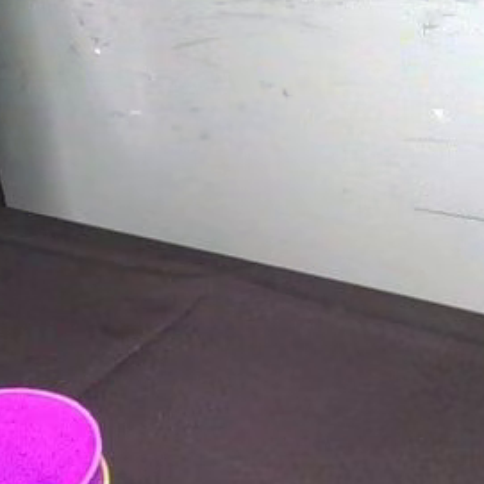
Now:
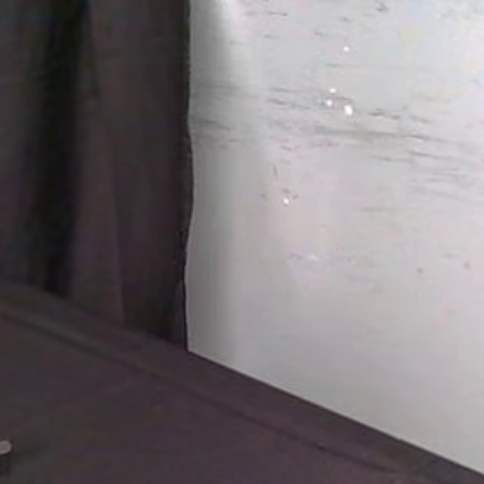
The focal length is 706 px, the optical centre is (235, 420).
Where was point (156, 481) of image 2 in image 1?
out of view
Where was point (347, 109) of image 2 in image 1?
out of view
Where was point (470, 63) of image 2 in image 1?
out of view
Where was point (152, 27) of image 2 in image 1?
out of view
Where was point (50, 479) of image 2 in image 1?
out of view
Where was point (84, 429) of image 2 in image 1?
out of view
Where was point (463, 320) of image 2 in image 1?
[290, 154]
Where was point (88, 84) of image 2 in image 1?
out of view
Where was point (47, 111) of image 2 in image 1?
out of view
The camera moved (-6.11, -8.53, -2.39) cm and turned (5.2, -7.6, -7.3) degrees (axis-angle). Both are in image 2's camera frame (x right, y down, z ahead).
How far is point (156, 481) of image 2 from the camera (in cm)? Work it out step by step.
In image 1: out of view, so can't triangulate
Depth ≈ 49.0 cm
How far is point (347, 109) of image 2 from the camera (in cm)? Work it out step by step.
In image 1: out of view, so can't triangulate
Depth ≈ 74.9 cm
